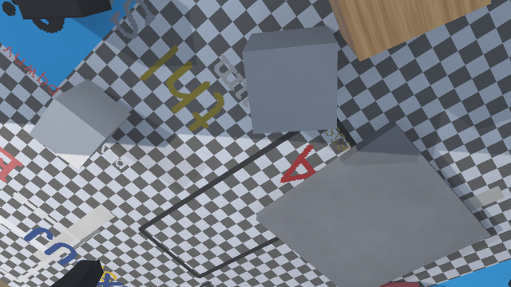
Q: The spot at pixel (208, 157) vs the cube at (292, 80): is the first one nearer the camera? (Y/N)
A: N.
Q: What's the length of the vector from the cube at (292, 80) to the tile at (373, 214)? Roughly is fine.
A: 11 centimetres.
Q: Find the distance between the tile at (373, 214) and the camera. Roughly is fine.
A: 20 centimetres.
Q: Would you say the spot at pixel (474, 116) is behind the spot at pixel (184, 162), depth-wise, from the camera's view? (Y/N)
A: N.
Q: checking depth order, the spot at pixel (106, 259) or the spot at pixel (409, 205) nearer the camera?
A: The spot at pixel (409, 205).
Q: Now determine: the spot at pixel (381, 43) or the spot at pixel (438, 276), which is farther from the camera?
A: The spot at pixel (438, 276).
